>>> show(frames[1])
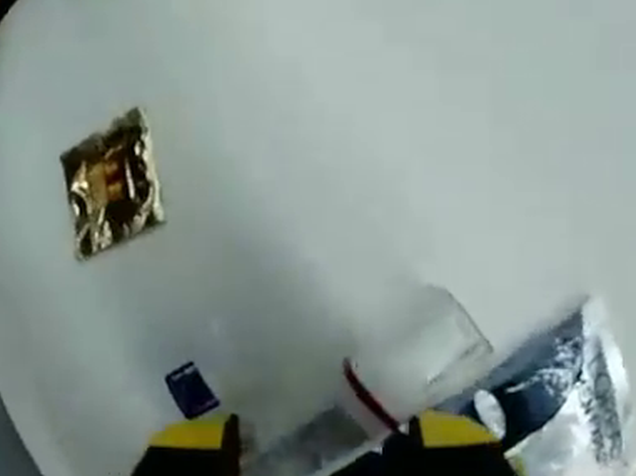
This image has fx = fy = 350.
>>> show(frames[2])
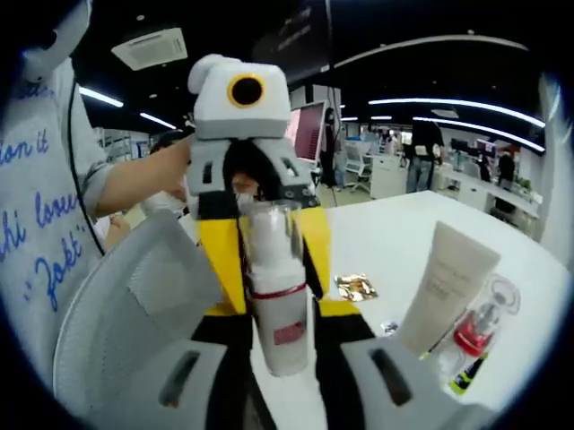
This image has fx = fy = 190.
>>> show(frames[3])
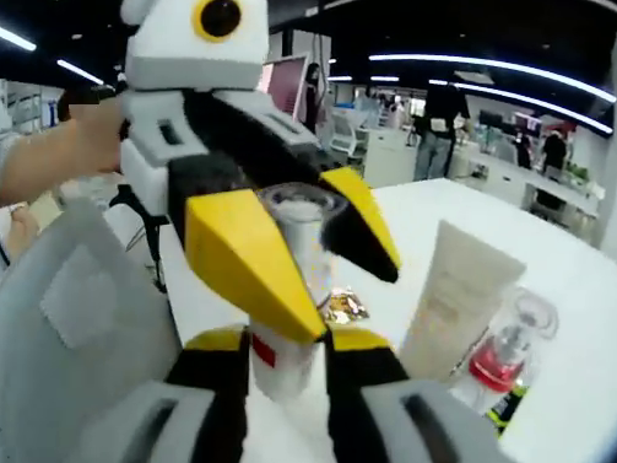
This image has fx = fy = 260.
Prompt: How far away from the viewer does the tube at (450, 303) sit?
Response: 13.2 cm

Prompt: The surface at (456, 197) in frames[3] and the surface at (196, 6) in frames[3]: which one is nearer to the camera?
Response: the surface at (196, 6) in frames[3]

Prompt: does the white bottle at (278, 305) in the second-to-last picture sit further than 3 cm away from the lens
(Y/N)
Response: Y

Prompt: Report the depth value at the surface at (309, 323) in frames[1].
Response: 13.1 cm

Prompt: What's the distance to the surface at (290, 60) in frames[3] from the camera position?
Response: 55.9 cm

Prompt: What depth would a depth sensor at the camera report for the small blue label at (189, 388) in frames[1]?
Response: 13.3 cm

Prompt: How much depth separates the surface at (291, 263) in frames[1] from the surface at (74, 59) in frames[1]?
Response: 3.5 cm

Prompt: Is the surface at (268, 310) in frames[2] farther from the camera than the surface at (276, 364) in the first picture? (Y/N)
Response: N

